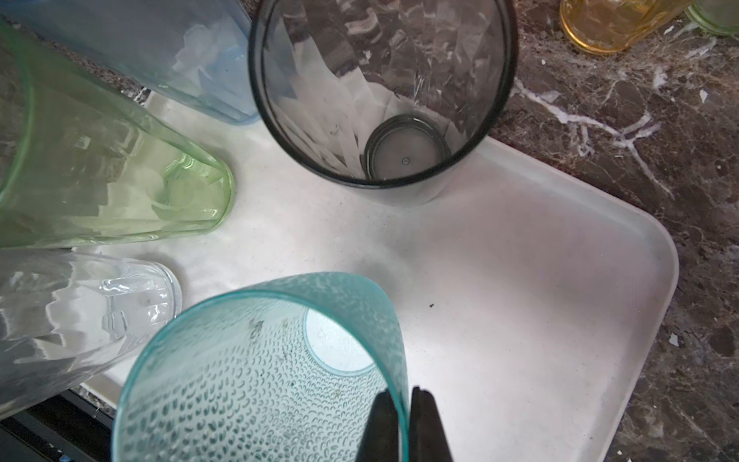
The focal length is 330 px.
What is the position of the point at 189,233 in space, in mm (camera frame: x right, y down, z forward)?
(-121, 1, 241)

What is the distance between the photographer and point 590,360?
0.209 m

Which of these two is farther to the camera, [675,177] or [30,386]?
[675,177]

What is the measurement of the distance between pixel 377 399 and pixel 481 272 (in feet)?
0.515

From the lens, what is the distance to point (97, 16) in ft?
0.435

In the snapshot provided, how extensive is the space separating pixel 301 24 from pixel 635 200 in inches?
9.14

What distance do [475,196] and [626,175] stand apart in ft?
0.345

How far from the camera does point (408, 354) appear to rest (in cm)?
23.0

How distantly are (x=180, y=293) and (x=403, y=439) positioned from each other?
23.7cm

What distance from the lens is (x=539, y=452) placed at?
0.212 m

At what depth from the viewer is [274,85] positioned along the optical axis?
114 millimetres

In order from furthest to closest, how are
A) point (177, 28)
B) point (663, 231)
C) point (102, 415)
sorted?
point (102, 415) → point (663, 231) → point (177, 28)

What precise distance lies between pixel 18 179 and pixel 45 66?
40 mm

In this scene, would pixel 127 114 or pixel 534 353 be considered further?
pixel 534 353

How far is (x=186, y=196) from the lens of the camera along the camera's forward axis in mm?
210

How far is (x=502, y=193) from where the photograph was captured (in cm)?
22.5

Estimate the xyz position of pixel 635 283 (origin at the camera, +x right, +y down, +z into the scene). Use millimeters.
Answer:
(176, 32, 206)

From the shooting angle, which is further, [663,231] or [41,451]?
[41,451]

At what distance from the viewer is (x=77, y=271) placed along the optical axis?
0.620ft

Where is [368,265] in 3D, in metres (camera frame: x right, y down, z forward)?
(0.000, 0.023, 0.238)

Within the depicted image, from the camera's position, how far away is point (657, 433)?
0.203m

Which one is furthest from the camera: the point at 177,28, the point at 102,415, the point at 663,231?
the point at 102,415

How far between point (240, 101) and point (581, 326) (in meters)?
0.266
